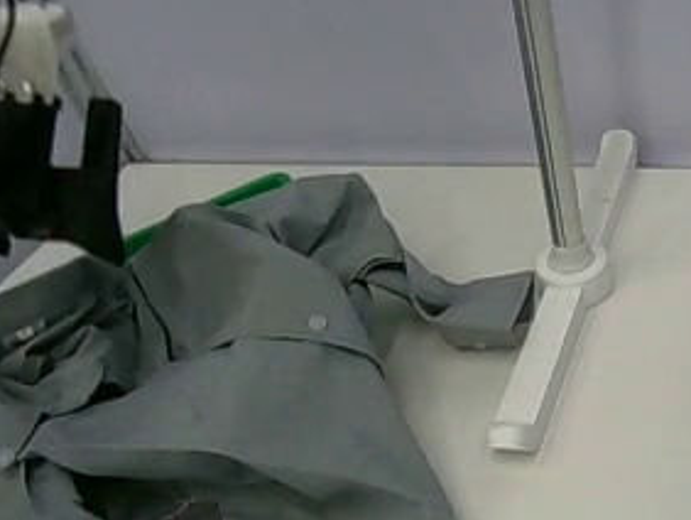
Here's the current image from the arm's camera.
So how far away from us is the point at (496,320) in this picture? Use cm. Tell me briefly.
The estimated depth of the point at (496,320) from the camera is 68.2 cm.
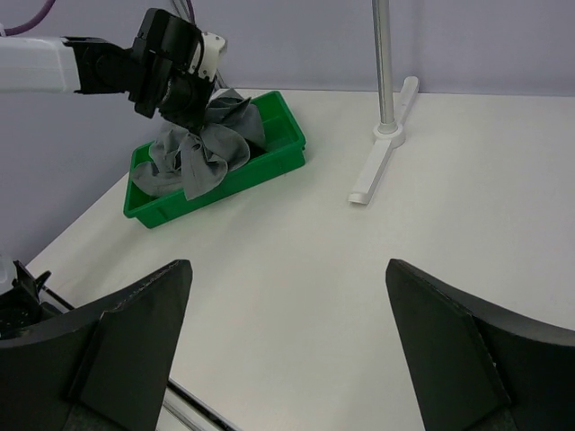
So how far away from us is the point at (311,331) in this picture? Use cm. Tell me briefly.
The estimated depth of the point at (311,331) from the camera is 45.9 cm.
